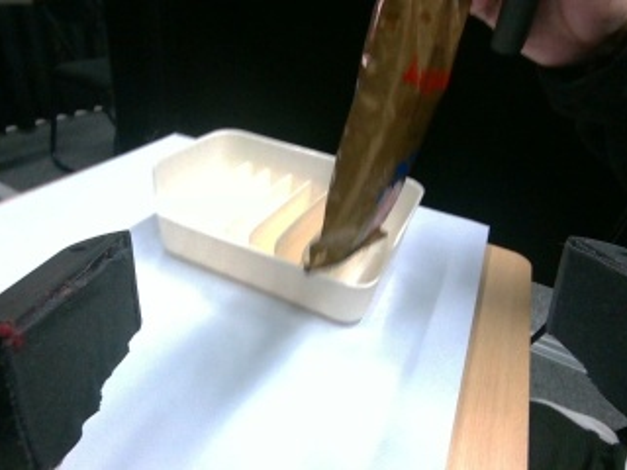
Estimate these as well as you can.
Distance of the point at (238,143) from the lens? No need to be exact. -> 0.47 metres
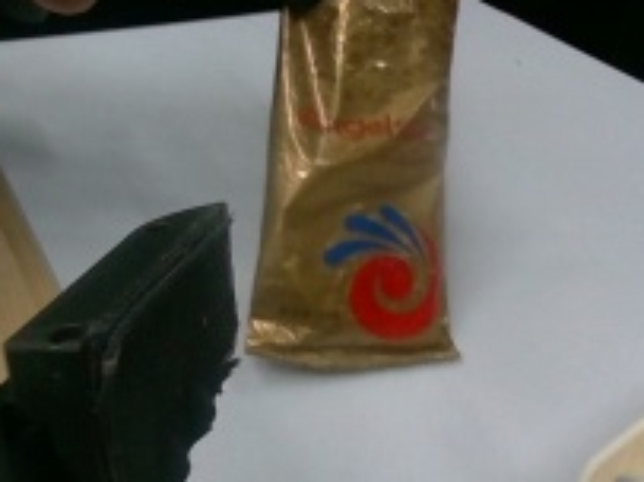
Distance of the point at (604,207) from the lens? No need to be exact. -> 0.42 metres
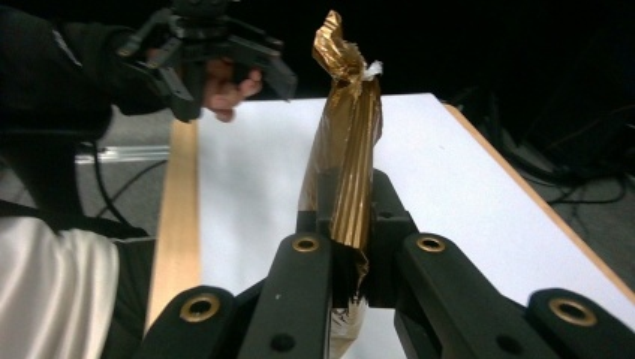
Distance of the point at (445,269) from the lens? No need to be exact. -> 0.06 metres
